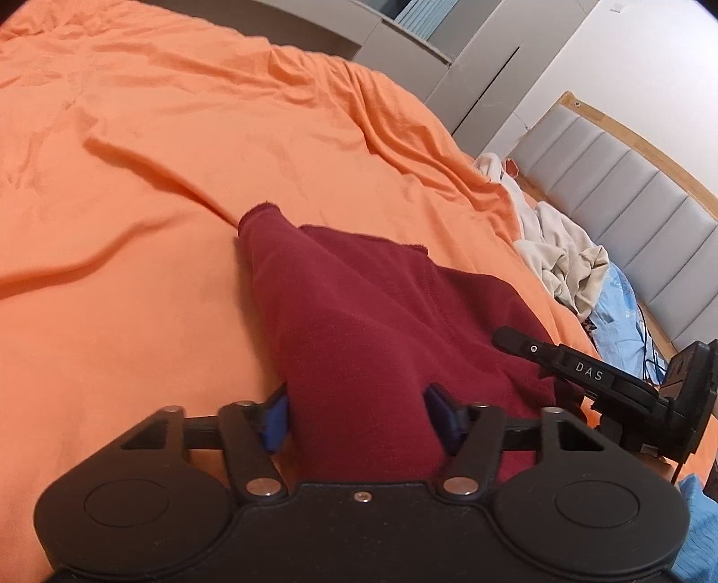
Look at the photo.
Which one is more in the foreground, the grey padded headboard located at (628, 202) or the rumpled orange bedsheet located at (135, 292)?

rumpled orange bedsheet

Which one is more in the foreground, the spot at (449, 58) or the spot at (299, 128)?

spot at (299, 128)

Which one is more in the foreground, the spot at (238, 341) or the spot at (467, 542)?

spot at (467, 542)

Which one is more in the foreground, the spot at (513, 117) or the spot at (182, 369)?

spot at (182, 369)

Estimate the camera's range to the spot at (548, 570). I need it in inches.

1.4

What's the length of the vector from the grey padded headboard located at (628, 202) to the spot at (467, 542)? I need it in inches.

53.6

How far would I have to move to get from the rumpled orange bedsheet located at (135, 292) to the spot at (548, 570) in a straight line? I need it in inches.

8.4

